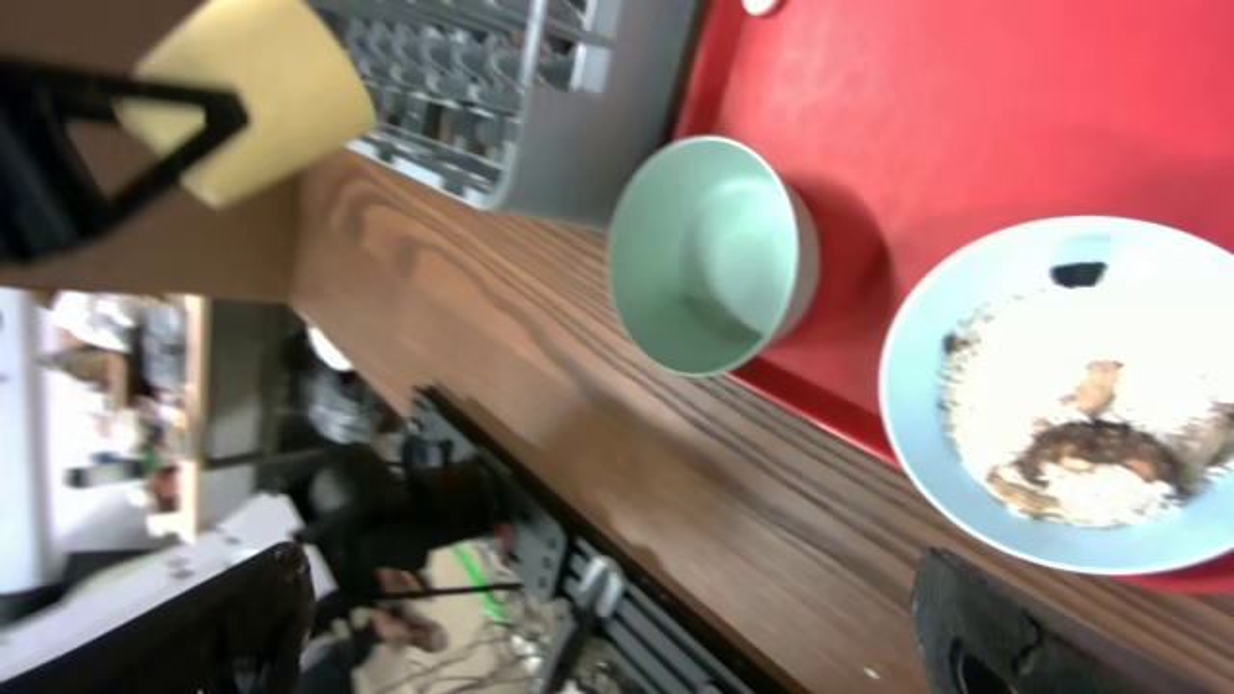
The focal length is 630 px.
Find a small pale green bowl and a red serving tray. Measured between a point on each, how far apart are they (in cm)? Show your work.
Small pale green bowl: pixel (714, 240), depth ≈ 35.9 cm
Red serving tray: pixel (953, 118), depth ≈ 27.0 cm
Offset in the image plane ≈ 9.8 cm
Depth offset = 35.9 − 27.0 = 8.9 cm
Straight-line distance = √(offset in the image plane² + depth offset²) = √(9.8² + 8.9²) = 13.2 cm
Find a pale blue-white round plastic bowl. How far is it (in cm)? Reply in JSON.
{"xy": [999, 266], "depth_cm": 24.6}
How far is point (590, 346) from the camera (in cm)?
44.3
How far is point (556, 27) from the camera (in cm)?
31.8
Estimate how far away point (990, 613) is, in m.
0.075
